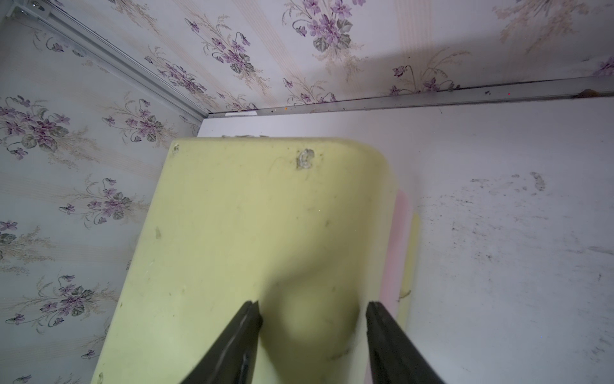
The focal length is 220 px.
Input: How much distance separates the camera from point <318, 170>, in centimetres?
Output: It's roughly 9.8 centimetres from the lens.
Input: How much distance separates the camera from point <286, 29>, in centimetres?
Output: It's roughly 32.3 centimetres from the lens.
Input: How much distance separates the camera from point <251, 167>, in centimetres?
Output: It's roughly 12.2 centimetres from the lens.
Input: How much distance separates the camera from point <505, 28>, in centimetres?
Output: It's roughly 23.6 centimetres from the lens.
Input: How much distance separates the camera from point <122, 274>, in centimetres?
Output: It's roughly 59.7 centimetres from the lens.
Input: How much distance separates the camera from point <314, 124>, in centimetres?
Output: It's roughly 41.9 centimetres from the lens.
